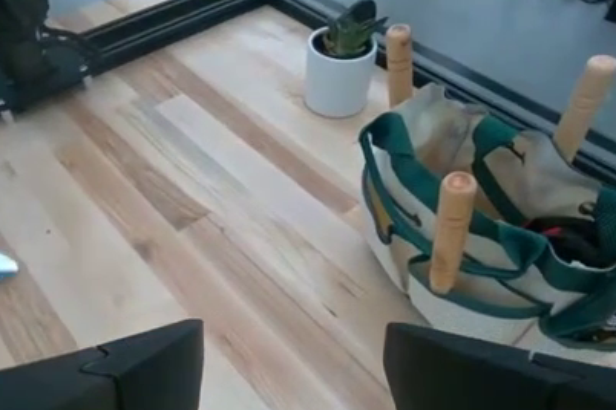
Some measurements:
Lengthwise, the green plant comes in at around 6.9 cm.
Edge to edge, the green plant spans 4.7 cm.
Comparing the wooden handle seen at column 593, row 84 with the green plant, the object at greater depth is the green plant.
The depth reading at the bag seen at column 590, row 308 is 27.0 cm.
